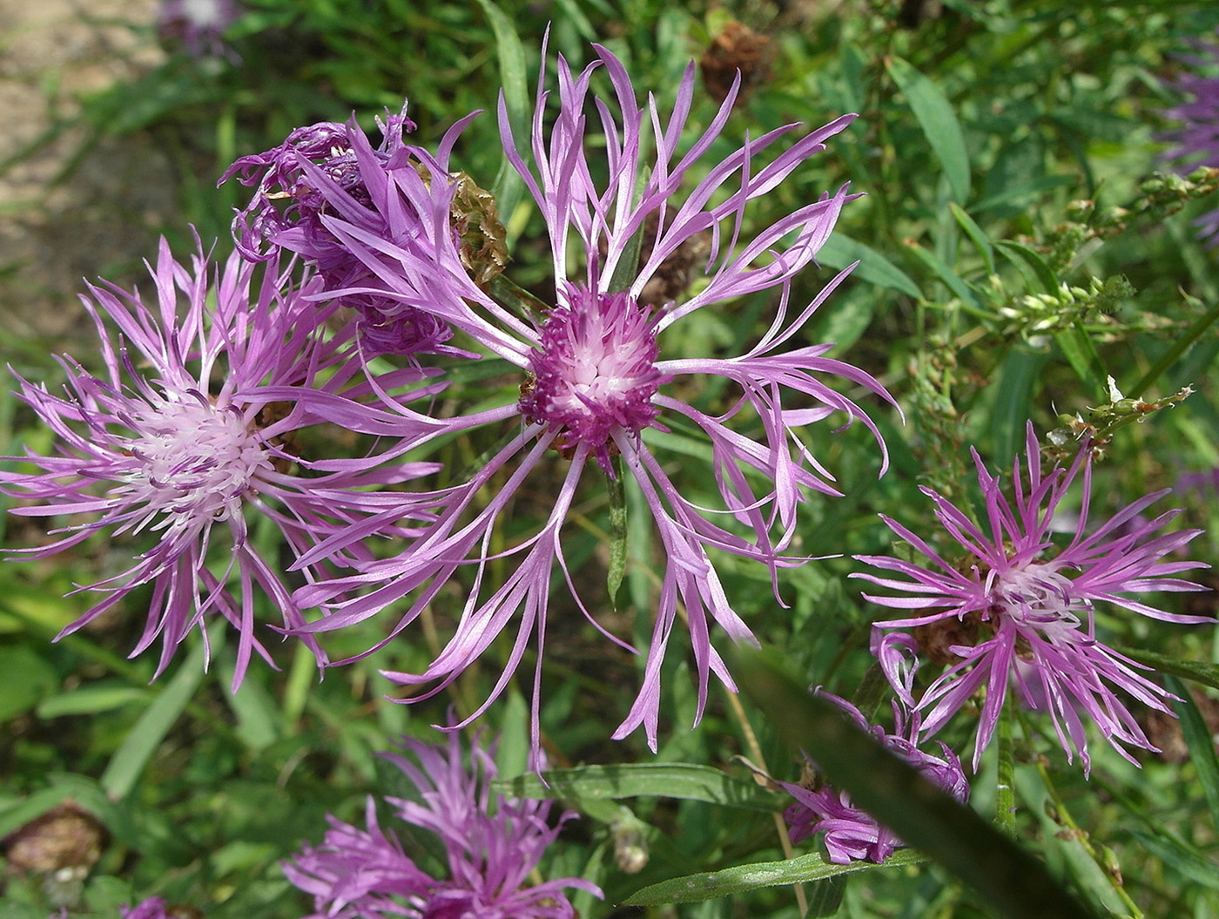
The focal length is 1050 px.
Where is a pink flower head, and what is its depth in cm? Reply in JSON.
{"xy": [609, 378], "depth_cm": 7.5}
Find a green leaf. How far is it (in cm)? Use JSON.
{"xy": [756, 878], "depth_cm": 7.3}
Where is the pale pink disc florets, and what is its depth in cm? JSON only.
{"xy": [594, 371], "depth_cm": 7.5}
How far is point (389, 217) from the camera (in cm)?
7.1
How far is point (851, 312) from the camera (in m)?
0.111
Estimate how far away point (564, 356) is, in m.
0.075
